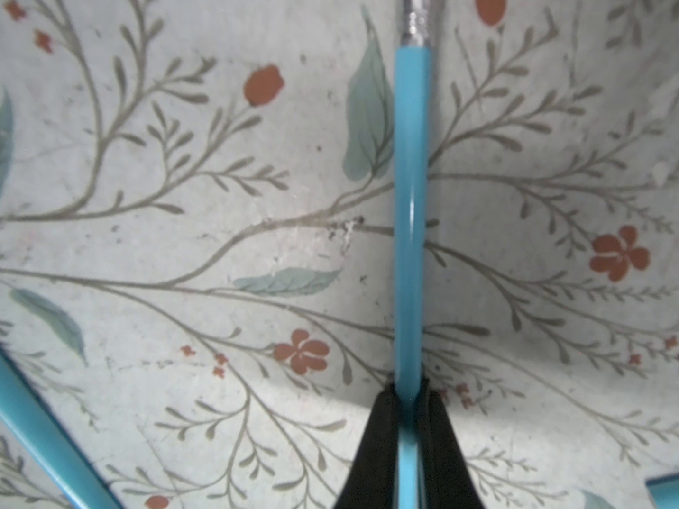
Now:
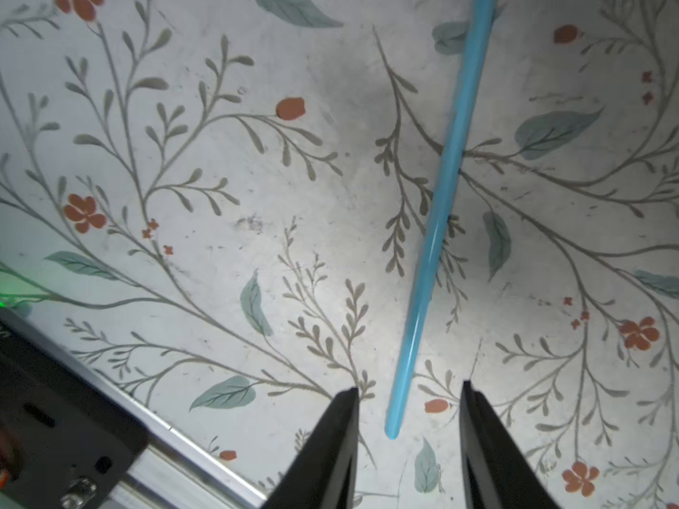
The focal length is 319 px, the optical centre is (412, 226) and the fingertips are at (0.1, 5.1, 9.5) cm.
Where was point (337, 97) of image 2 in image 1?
out of view
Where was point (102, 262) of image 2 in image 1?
out of view
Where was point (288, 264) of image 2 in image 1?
out of view
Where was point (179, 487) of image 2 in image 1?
out of view
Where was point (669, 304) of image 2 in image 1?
[310, 305]
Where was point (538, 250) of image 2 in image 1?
[102, 309]
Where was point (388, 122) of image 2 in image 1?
out of view
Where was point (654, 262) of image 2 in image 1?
[247, 261]
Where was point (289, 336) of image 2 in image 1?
out of view
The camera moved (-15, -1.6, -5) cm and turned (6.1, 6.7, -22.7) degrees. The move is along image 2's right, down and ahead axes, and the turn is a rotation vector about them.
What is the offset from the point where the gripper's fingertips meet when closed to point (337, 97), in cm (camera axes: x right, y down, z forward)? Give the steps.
Match in image 1: out of view, so can't triangulate
Estimated depth ≈ 11.7 cm
Right of the camera ≈ -2.8 cm
Down from the camera ≈ -4.4 cm
Offset = (right, down, depth) - fingertips = (-2.8, -4.4, 11.7) - (0.1, 5.1, 9.5) = (-2.9, -9.5, 2.2) cm
Between the fingers? no
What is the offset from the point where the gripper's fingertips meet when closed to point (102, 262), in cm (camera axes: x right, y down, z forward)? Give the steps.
Match in image 1: out of view, so can't triangulate
Estimated depth ≈ 13.5 cm
Right of the camera = (x - centre x) · depth / focal length = (102 - 412) · 13.5 / 319 = -13.1 cm
Down from the camera = (y - centre y) · depth / focal length = (262 - 226) · 13.5 / 319 = 1.5 cm
Offset = (right, down, depth) - fingertips = (-13.1, 1.5, 13.5) - (0.1, 5.1, 9.5) = (-13.2, -3.6, 4.0) cm
Between the fingers? no
